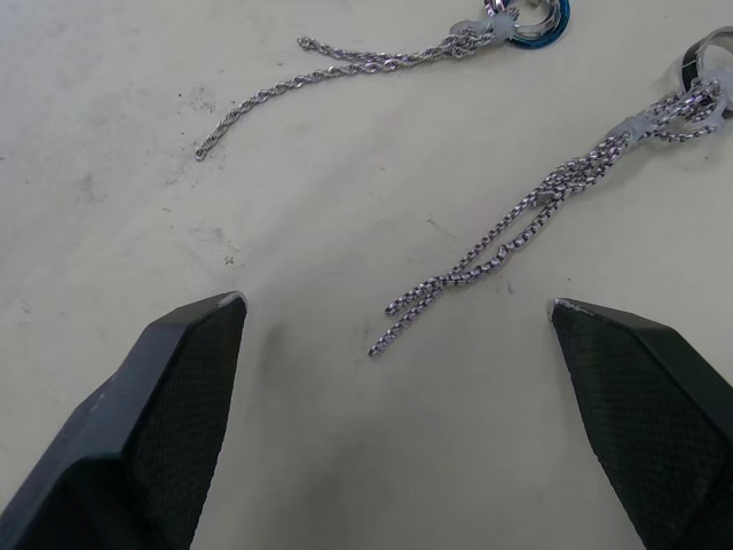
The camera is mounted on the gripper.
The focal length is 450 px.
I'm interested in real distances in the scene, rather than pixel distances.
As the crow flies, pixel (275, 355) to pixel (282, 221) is 0.035 metres.
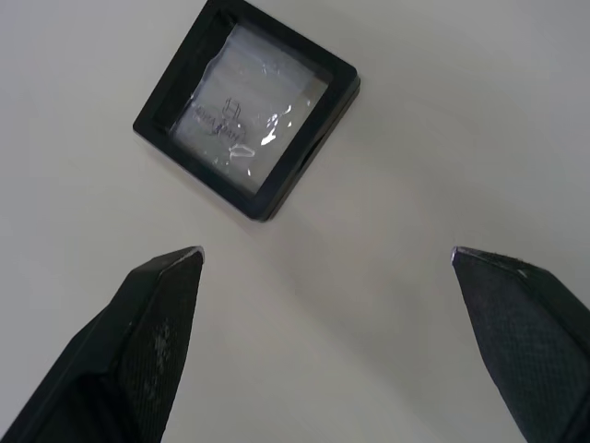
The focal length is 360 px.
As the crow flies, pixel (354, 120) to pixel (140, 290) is 0.107 metres.
